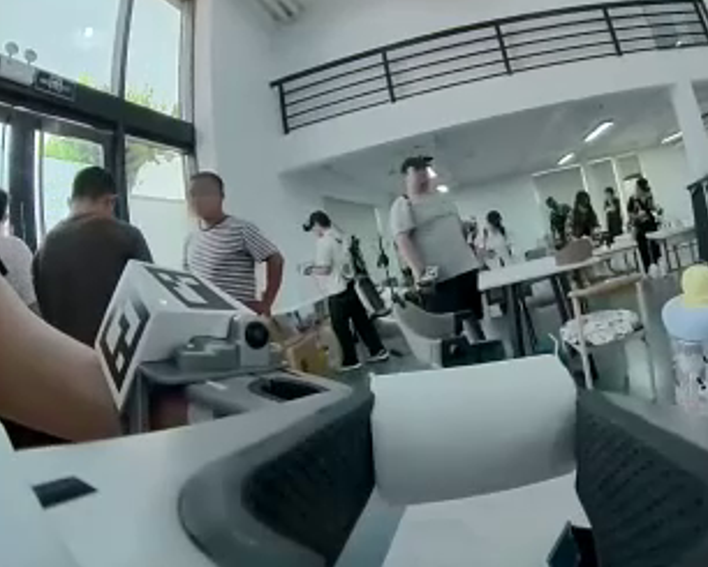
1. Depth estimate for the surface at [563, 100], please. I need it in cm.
312.9 centimeters.
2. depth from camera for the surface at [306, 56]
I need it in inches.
164.9 inches.
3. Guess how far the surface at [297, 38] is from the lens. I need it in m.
4.194 meters.
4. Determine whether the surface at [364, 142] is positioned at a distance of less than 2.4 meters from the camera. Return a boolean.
False
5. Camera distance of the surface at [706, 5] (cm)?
201.9 centimeters.
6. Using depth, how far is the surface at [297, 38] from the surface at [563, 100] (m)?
3.634 meters.
